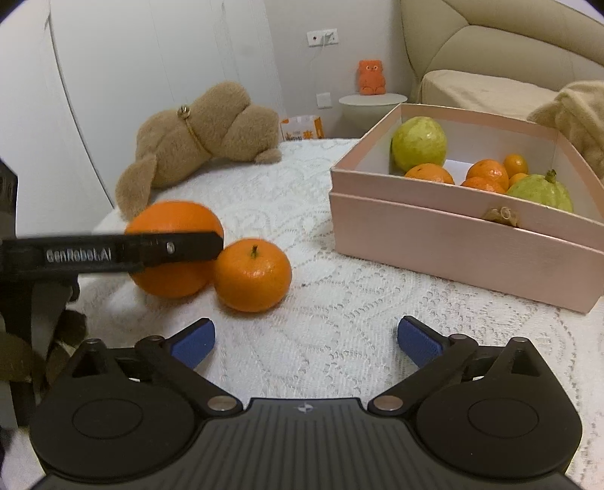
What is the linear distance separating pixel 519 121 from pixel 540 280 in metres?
0.218

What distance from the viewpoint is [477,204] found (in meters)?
0.142

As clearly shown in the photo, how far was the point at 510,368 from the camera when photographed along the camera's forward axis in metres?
0.066

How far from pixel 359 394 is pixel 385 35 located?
179.6 cm

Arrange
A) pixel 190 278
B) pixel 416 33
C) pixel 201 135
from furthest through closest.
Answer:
pixel 416 33 > pixel 201 135 > pixel 190 278

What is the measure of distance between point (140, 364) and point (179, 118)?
1.176ft

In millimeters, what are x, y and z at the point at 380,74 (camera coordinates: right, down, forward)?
(439, -1059, 1366)

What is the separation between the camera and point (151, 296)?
0.212 m

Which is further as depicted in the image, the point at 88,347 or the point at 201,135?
the point at 201,135

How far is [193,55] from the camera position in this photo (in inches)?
32.99

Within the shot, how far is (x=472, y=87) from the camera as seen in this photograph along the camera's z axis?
0.690 meters

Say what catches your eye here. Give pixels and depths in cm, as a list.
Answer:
- brown plush bear (204, 132): 33.9 cm
- large orange (170, 281): 17.6 cm
- pink box (453, 241): 16.2 cm
- smaller mandarin (251, 281): 16.4 cm
- orange toy (371, 77): 136.8 cm

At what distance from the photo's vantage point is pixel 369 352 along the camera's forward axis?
0.150 m

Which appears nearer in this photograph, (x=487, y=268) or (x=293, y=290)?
(x=487, y=268)

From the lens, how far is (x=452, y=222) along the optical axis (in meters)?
0.155

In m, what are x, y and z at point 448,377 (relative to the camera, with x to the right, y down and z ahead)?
(0.039, 0.033, 0.066)

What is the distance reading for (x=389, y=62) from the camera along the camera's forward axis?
1.336 meters

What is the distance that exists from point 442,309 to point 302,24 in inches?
73.57
